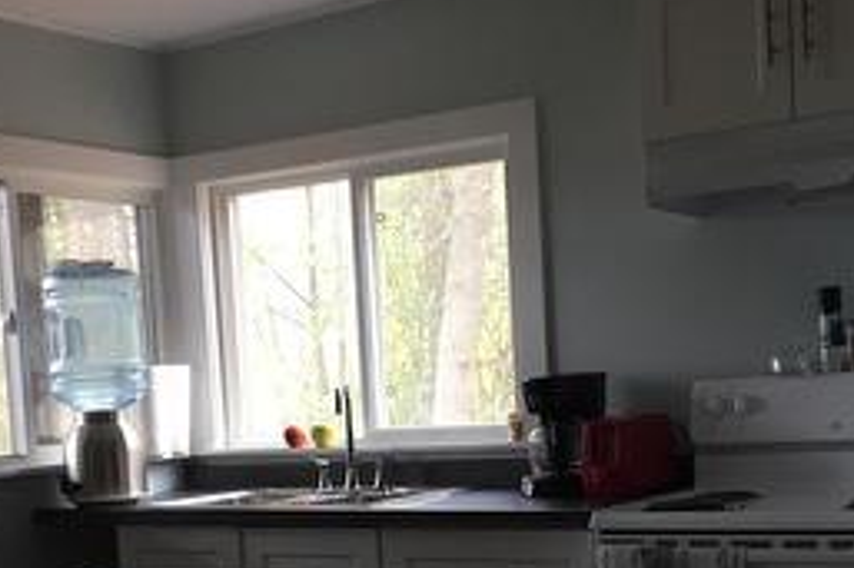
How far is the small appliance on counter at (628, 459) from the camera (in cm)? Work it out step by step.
Opposite edges: (580, 459), (677, 459)
Real size ≈ 23.0 cm
Apparent size = 677 − 580 = 97 px
Focal length ≈ 1370 px
Distance from the camera = focal length × real size ÷ apparent size = 1370 × 23.0 ÷ 97 = 324.8 cm
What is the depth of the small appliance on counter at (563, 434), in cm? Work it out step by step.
Opposite edges: (562, 373), (562, 498)
Real size ≈ 31.7 cm
Apparent size = 498 − 373 = 125 px
Distance from the camera = focal length × real size ÷ apparent size = 1370 × 31.7 ÷ 125 = 347.4 cm
